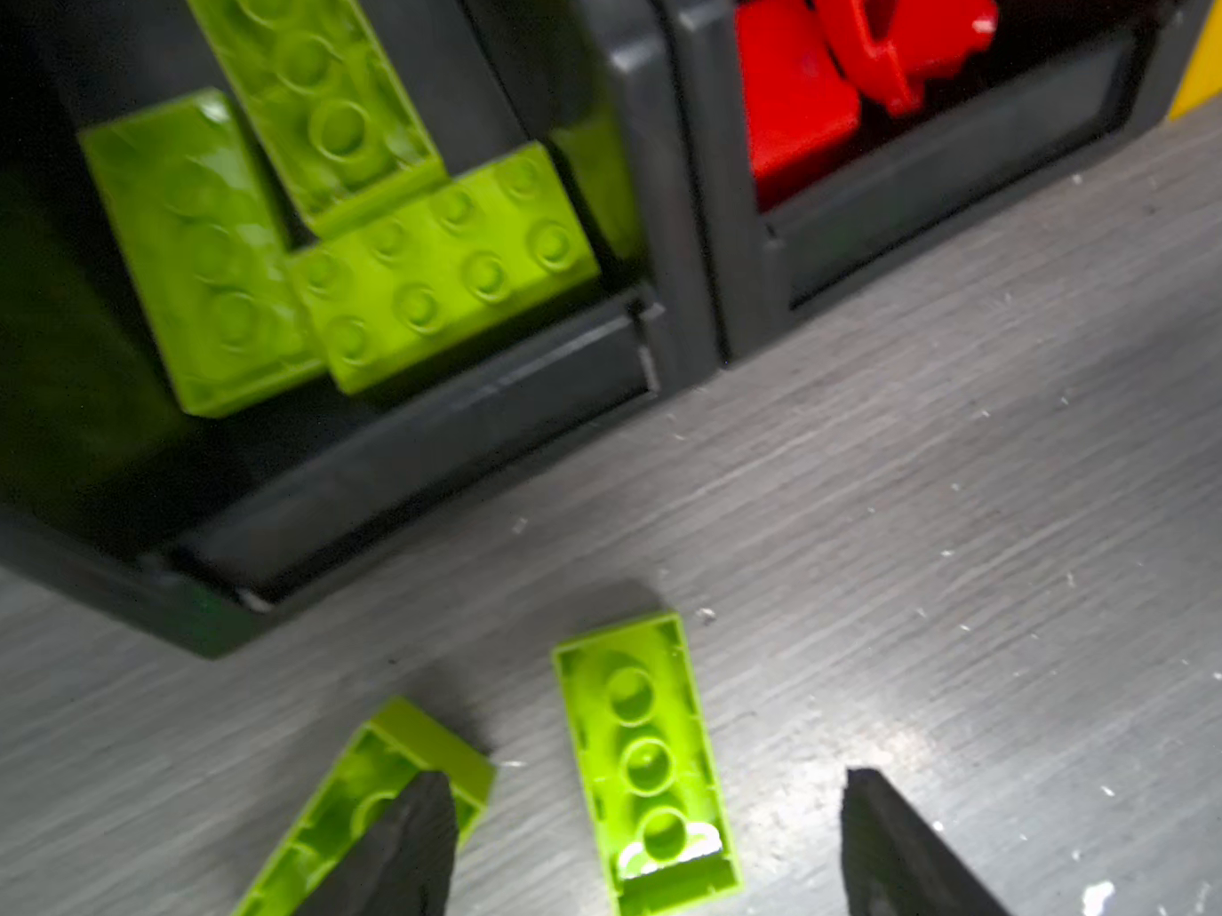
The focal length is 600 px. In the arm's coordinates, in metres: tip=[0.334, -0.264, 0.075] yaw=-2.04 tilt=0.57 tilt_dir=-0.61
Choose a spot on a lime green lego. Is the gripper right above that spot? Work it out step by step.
Lime green lego: at (640, 738)
Going straight down, the gripper lands at: (618, 716)
Gap right in the picture ≈ 0.006 m
Gap up in the picture ≈ -0.005 m
Picture right, in the arm's axes = (cos(yaw), sin(yaw)) = (cos(-2.04), sin(-2.04)) = (-0.452, -0.892)
Picture up, in the arm's axes = (-sin(yaw), cos(yaw)) = (0.892, -0.452)
Move = gap right × picture right + gap up × picture up = 0.006 × (-0.452, -0.892) + (-0.005) × (0.892, -0.452) = (-0.007, -0.003) m
New position = tip + move = (0.334, -0.264) + (-0.007, -0.003) = (0.327, -0.267) m
Distance to move = √((-0.007)² + (-0.003)²) = 0.008 m
Lined up (within 0.02 m)? 0.008 < 0.02, so yes
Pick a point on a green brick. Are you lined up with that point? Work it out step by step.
Green brick: at (171, 164)
Going straight down, the gripper lands at: (618, 716)
Gap right in the picture ≈ -0.103 m
Gap up in the picture ≈ 0.119 m
Picture right, in the arm's axes = (cos(yaw), sin(yaw)) = (cos(-2.04), sin(-2.04)) = (-0.452, -0.892)
Picture up, in the arm's axes = (-sin(yaw), cos(yaw)) = (0.892, -0.452)
Move = gap right × picture right + gap up × picture up = -0.103 × (-0.452, -0.892) + 0.119 × (0.892, -0.452) = (0.153, 0.038) m
New position = tip + move = (0.334, -0.264) + (0.153, 0.038) = (0.487, -0.226) m
Distance to move = √(0.153² + 0.038²) = 0.158 m
Lined up (within 0.02 m)? 0.158 ≥ 0.02, so no
